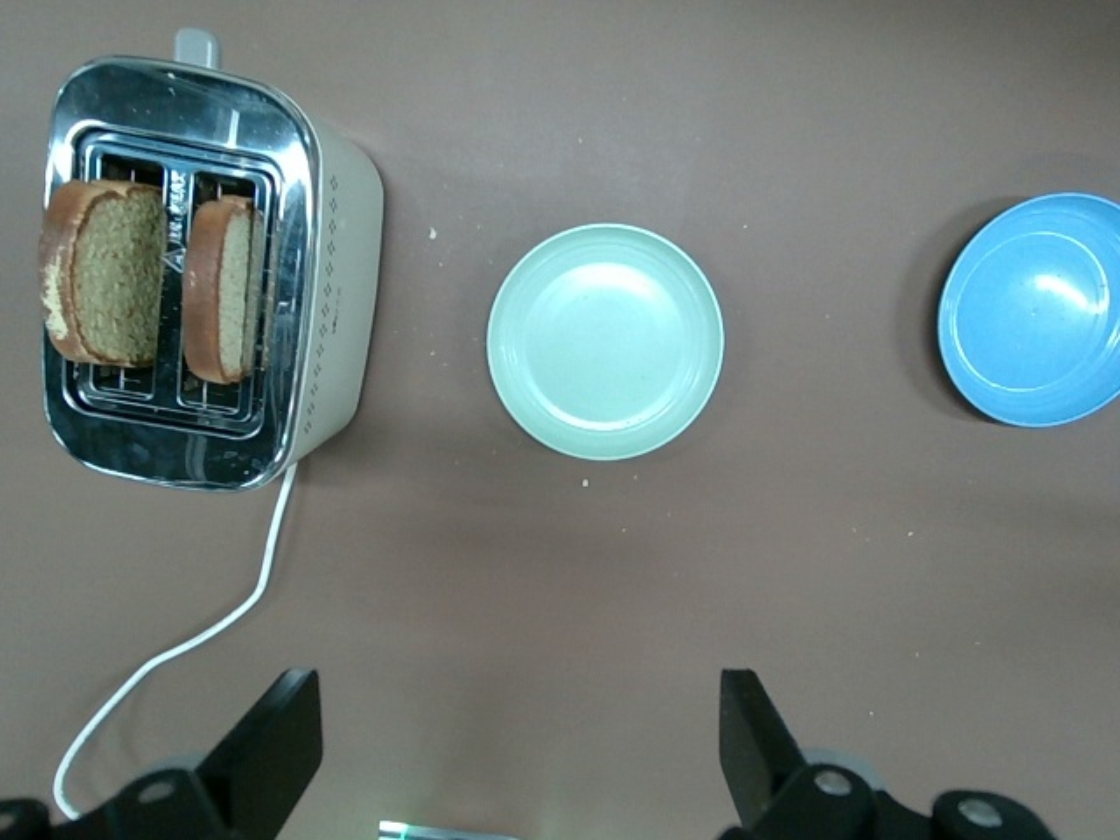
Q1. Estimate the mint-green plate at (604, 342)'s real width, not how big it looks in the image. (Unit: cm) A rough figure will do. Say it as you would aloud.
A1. twenty centimetres

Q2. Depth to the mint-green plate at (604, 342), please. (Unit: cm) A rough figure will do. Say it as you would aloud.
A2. fifty-nine centimetres

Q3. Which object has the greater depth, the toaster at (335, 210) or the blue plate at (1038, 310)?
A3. the blue plate

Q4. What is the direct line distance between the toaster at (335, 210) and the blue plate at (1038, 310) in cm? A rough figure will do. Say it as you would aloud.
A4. fifty-nine centimetres

